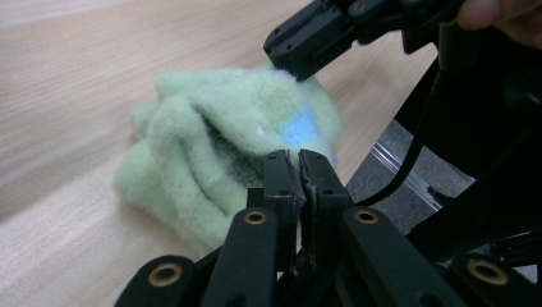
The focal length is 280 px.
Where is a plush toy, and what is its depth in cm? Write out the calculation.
Pixel: (211, 147)
Edge pixels: (133, 202), (297, 82)
Apparent span = √((297 - 133)² + (202 - 82)²) = 203 px
Actual span ≈ 9.3 cm
Depth = focal length · actual span / apparent span = 280 · 9.3 / 203 = 12.8 cm
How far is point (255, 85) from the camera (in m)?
0.128
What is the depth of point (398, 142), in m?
1.383
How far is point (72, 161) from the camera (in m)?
0.124
